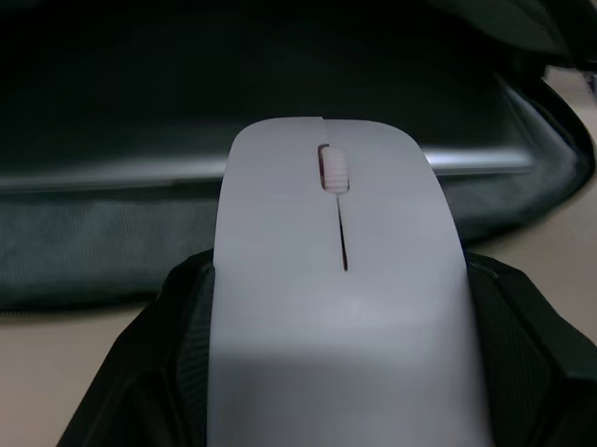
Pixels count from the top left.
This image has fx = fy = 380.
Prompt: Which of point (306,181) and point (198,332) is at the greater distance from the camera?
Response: Point (306,181).

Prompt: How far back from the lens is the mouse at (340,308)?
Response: 7.5cm.

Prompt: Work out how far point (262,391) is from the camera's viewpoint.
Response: 6.9cm.

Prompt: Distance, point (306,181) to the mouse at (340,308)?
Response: 3.2cm.

